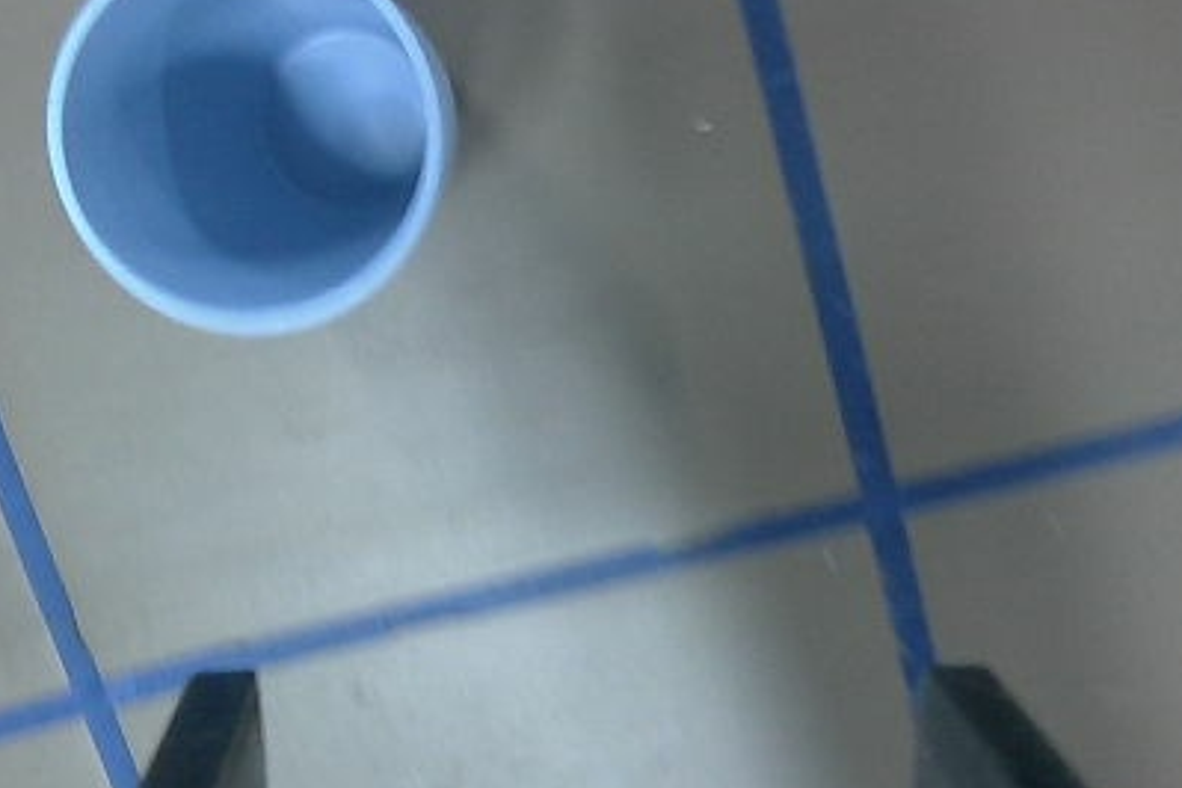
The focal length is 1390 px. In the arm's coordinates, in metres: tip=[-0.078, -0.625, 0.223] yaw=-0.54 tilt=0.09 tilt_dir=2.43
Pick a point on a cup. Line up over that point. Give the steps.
Cup: pixel (247, 99)
Going straight down, the gripper lands at: (624, 365)
Offset right in the picture ≈ -0.098 m
Offset up in the picture ≈ 0.073 m
Picture right, in the arm's axes = (cos(yaw), sin(yaw)) = (cos(-0.54), sin(-0.54)) = (0.858, -0.514)
Picture up, in the arm's axes = (-sin(yaw), cos(yaw)) = (0.514, 0.858)
Move = offset right × picture right + offset up × picture up = -0.098 × (0.858, -0.514) + 0.073 × (0.514, 0.858) = (-0.047, 0.113) m
Goal = tip + move = (-0.078, -0.625) + (-0.047, 0.113) = (-0.125, -0.512) m
Length of the move = √((-0.047)² + 0.113²) = 0.122 m
Lined up to begin with (within 0.02 m)? 0.122 ≥ 0.02, so no
